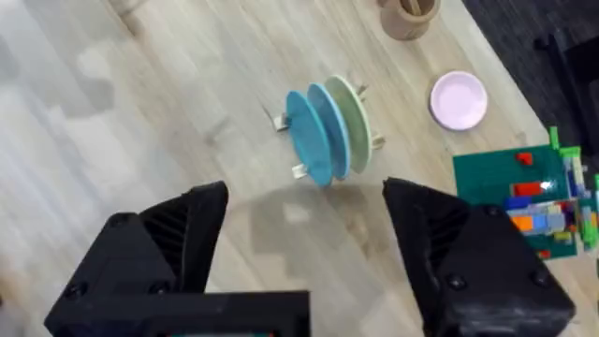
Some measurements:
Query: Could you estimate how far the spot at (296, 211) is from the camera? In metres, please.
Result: 0.457 metres
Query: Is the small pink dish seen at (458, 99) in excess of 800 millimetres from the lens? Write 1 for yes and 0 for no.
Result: 0
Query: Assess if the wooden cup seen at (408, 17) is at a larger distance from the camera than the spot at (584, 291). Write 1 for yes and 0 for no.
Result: 0
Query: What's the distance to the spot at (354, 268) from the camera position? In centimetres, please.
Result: 46.1 centimetres
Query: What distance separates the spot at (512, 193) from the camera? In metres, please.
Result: 0.473 metres
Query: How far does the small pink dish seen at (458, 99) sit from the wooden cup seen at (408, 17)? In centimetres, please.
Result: 13.4 centimetres
